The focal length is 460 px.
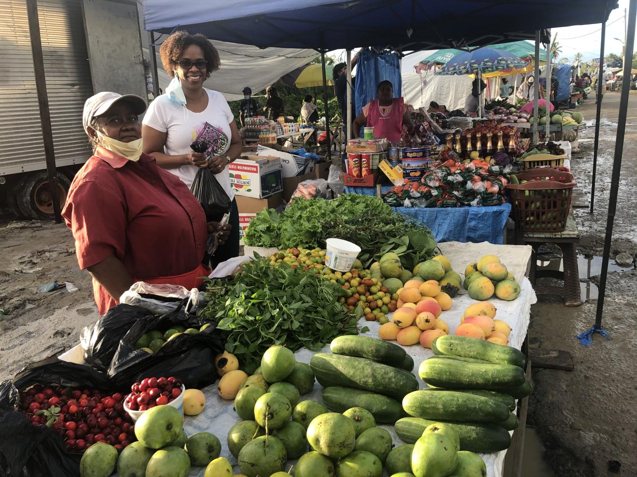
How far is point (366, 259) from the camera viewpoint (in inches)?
127

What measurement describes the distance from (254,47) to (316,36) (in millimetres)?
6009

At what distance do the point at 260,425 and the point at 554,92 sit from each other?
2417cm

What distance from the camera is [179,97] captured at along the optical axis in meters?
3.44

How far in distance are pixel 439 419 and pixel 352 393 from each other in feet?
1.04

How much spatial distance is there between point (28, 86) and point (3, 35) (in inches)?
32.7

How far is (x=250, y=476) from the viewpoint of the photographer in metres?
1.34

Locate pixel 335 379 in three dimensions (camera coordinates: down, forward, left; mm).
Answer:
(536, 1736, -64)

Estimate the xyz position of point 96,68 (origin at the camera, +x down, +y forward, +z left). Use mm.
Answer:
(-3207, 8648, 4183)

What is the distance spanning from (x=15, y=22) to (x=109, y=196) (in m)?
7.54

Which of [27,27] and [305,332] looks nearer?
[305,332]

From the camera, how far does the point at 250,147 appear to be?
22.4ft

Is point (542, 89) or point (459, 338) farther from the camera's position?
point (542, 89)

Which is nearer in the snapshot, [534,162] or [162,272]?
[162,272]

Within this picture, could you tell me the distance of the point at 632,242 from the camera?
6258 mm

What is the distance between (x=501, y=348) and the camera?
5.96 ft

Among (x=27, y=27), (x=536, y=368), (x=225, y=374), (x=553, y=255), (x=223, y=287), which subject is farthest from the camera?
(x=27, y=27)

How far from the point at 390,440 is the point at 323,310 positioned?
2.76ft

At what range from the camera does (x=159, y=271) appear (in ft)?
8.20

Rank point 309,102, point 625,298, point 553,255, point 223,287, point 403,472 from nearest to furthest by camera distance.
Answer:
1. point 403,472
2. point 223,287
3. point 625,298
4. point 553,255
5. point 309,102

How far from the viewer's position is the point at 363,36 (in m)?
7.74

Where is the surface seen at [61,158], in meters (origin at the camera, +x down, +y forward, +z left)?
(-1.47, 8.40, 4.71)

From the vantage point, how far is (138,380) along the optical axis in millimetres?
1706
